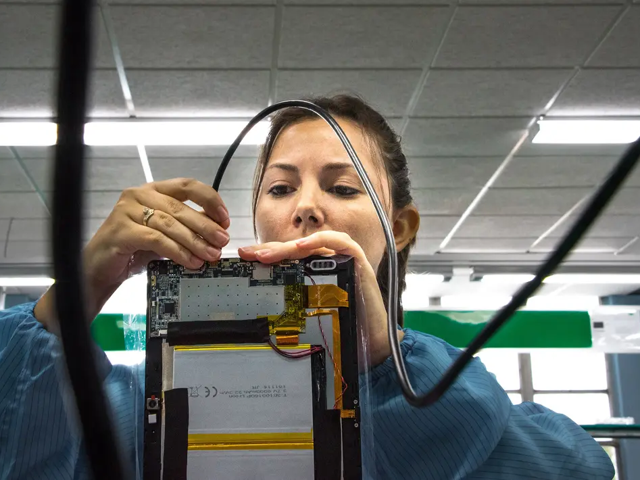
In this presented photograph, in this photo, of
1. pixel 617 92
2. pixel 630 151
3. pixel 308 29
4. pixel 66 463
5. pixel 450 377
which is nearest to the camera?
pixel 630 151

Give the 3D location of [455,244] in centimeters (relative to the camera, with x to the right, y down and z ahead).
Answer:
(120, 4, 597)

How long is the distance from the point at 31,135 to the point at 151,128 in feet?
2.08

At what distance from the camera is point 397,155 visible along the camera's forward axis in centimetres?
110

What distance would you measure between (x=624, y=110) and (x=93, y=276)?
3.54 metres

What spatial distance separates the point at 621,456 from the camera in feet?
23.2

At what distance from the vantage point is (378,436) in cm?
70

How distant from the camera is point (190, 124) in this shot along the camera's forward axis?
11.7ft

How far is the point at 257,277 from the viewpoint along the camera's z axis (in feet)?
1.87

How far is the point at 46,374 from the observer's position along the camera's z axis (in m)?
0.63

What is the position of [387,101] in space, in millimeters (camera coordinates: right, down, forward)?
(340, -699, 3403)

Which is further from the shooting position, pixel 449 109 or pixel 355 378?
pixel 449 109

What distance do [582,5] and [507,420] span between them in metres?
2.46

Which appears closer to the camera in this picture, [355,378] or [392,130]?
[355,378]

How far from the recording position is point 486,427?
0.70 metres

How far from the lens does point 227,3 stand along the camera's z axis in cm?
266

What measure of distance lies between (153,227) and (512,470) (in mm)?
459

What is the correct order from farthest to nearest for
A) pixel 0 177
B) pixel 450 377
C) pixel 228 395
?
pixel 0 177
pixel 228 395
pixel 450 377

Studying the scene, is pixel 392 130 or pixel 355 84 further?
pixel 355 84

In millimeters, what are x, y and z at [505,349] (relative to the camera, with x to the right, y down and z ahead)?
(1038, 610, 3798)

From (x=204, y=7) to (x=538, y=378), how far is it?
6.01 meters

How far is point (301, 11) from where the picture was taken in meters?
2.71

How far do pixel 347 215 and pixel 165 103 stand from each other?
2767mm
